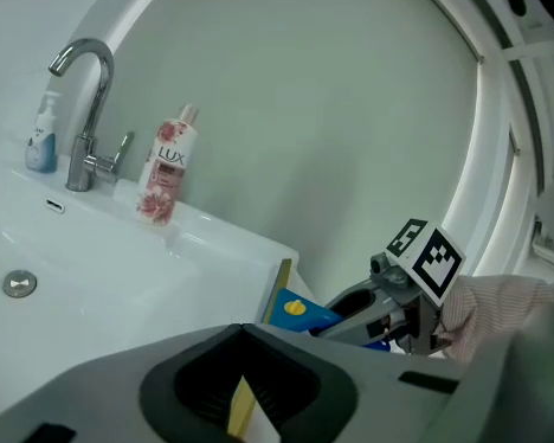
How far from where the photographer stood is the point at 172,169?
25.8cm

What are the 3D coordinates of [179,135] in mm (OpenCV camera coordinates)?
(-148, -141, 244)

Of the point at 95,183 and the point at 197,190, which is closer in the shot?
the point at 95,183

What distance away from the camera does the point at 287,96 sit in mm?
474

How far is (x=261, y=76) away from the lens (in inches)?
17.39

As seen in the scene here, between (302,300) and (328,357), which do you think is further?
(302,300)

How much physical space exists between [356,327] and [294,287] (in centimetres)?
20.0

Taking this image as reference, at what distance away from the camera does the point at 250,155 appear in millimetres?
486

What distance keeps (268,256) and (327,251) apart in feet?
0.948

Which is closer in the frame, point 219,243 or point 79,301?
point 79,301

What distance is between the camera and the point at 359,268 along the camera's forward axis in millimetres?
691

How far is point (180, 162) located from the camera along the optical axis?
0.869ft

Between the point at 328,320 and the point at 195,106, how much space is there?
1.831 ft

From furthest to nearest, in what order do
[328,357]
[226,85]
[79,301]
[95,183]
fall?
[226,85] > [95,183] > [79,301] > [328,357]

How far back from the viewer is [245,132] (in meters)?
0.468

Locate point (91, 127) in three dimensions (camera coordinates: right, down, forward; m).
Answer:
(-0.319, -0.186, 0.200)

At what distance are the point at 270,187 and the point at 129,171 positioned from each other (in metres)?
0.412

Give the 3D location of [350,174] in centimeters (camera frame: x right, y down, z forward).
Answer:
(24.4, -15.4, 58.3)

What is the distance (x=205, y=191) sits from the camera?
47.2 centimetres

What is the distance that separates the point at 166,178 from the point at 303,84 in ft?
1.574

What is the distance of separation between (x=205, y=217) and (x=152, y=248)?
0.138 meters

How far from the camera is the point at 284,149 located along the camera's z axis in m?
0.508

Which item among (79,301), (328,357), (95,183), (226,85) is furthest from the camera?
(226,85)
